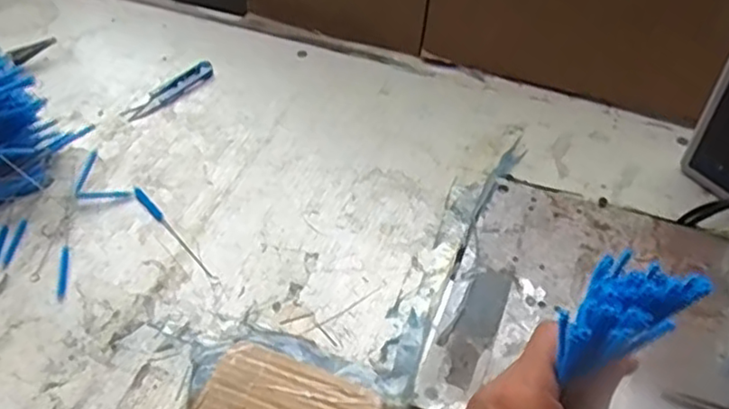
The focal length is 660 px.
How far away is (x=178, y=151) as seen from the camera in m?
0.624

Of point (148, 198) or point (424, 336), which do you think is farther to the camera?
point (148, 198)

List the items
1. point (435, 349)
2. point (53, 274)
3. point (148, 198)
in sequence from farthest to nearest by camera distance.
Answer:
1. point (148, 198)
2. point (53, 274)
3. point (435, 349)

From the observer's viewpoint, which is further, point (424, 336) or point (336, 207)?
point (336, 207)

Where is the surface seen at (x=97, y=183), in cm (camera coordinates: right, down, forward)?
(-23.9, -1.9, 59.6)

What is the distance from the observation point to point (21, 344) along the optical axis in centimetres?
48.0

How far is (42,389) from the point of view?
45.7 centimetres

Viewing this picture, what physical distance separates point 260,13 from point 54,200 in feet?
1.164

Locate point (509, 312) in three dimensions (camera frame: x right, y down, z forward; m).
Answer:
(0.107, 0.079, 0.488)

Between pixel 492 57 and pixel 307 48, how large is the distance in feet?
0.669

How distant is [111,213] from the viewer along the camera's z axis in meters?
0.566

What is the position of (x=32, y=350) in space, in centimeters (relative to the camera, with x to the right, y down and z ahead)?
(-23.8, 10.5, 47.6)

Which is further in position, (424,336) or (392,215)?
(392,215)

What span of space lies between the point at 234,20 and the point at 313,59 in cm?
12.7

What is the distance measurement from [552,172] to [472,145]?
3.06 inches

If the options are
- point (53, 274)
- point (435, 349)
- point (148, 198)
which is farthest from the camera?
point (148, 198)

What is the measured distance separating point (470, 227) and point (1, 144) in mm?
401

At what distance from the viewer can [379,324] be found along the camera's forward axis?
493 millimetres

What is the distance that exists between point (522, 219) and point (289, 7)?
42.9 centimetres

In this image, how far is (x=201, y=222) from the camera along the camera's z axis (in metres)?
0.561

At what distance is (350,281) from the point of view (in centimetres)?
52.0

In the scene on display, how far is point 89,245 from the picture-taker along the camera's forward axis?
54.4cm

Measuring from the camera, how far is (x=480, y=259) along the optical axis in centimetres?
52.1
